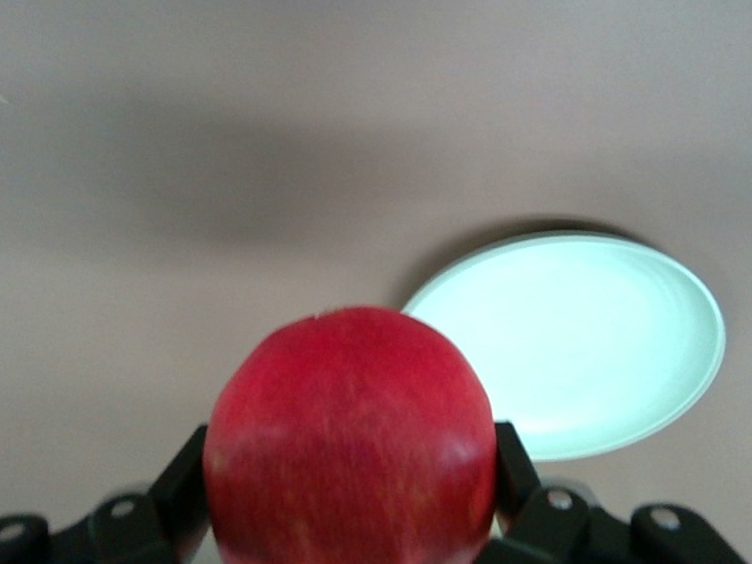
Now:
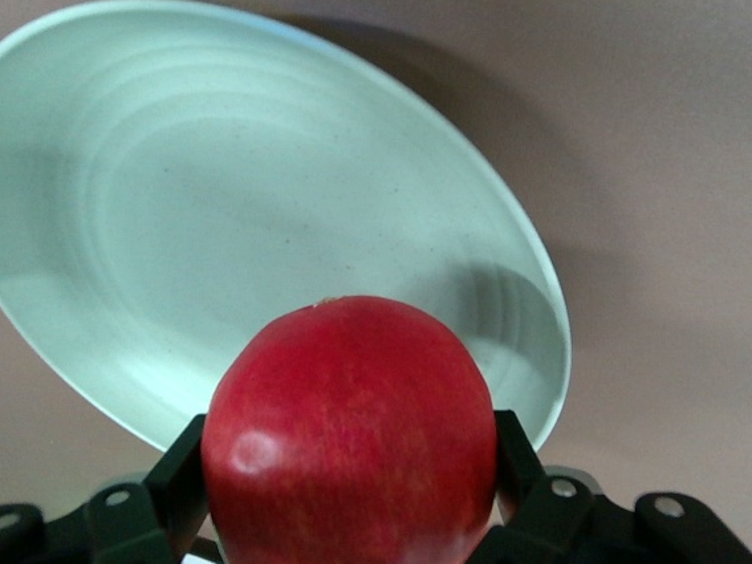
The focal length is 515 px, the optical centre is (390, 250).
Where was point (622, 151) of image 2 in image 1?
[735, 251]
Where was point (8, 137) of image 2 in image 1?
[425, 288]
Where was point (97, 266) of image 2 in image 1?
hidden
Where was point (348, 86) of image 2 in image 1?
[618, 245]
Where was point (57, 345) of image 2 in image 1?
hidden
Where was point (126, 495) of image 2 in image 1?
on the gripper
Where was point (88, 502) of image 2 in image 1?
on the gripper
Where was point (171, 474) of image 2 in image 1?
on the gripper
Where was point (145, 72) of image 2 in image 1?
[512, 249]
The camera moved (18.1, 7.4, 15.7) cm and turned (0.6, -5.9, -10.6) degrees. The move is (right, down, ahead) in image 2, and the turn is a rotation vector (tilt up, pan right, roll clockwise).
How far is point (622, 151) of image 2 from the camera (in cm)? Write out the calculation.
Same point in image 1: (735, 251)
Lens distortion: small
With the camera's turn undone = (735, 251) rotated by (-0.6, 5.9, 10.6) degrees = (811, 330)
Shift in x = 811 - 622 = 189 px
Pixels from centre = 811 - 390 = 421 px
Depth = (focal length * move right - pixels from centre * move ahead) / shift = (515 * 18.1 - 421 * 15.7) / 189 = (9321.5 - 6609.7) / 189 = 2711.8 / 189 = 14.3 cm
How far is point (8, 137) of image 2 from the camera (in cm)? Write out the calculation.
Same point in image 1: (425, 288)
Lens distortion: small
With the camera's turn undone = (425, 288) rotated by (-0.6, 5.9, 10.6) degrees = (470, 305)
Shift in x = 470 - 8 = 462 px
Pixels from centre = 470 - 390 = 80 px
Depth = (focal length * move right - pixels from centre * move ahead) / shift = (515 * 18.1 - 80 * 15.7) / 462 = (9321.5 - 1256) / 462 = 8065.5 / 462 = 17.5 cm
